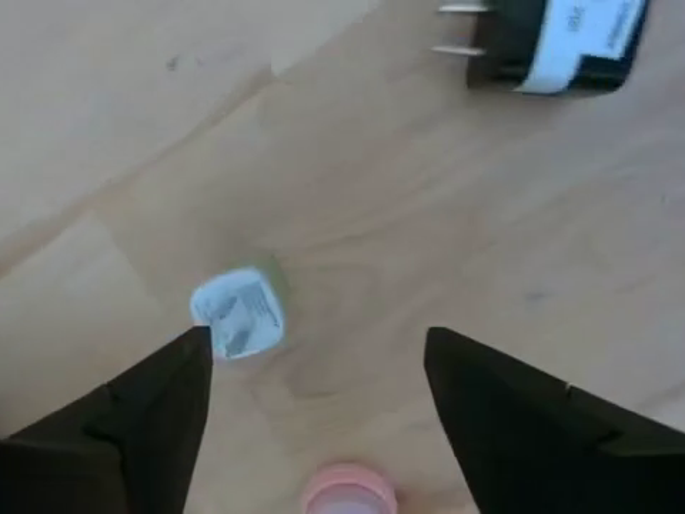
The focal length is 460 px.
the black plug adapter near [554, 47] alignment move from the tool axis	right: 2.7 in and up: 2.7 in
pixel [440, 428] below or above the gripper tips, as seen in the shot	below
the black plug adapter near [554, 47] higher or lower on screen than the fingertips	higher
